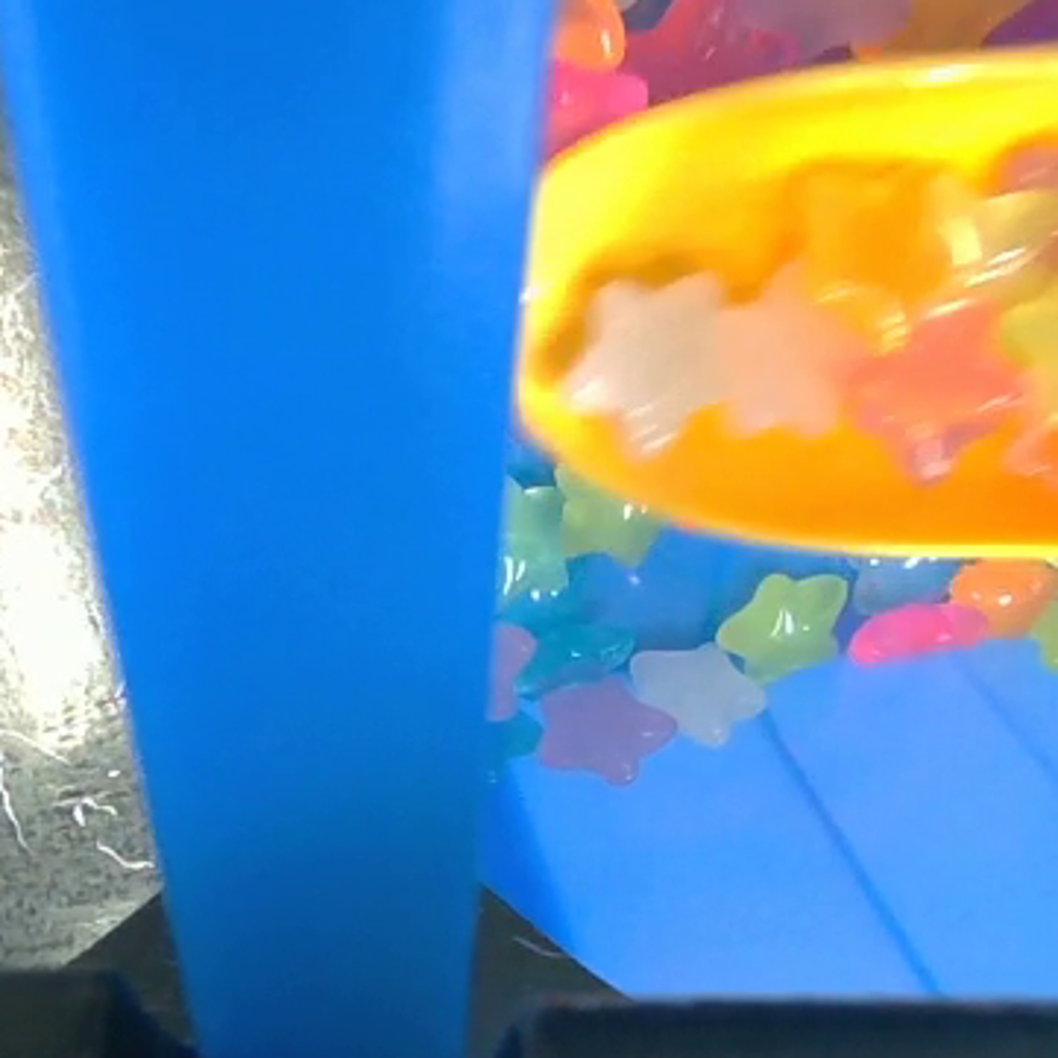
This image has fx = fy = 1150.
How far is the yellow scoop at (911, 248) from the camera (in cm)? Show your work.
Real size ≈ 5.4 cm
Opposite edges: (911, 63), (911, 552)
Apparent size = 552 − 63 = 489 px
Depth = focal length × real size ÷ apparent size = 1150 × 5.4 ÷ 489 = 12.7 cm
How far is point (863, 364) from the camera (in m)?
0.131
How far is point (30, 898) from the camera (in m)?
0.250
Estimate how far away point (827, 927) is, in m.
0.158
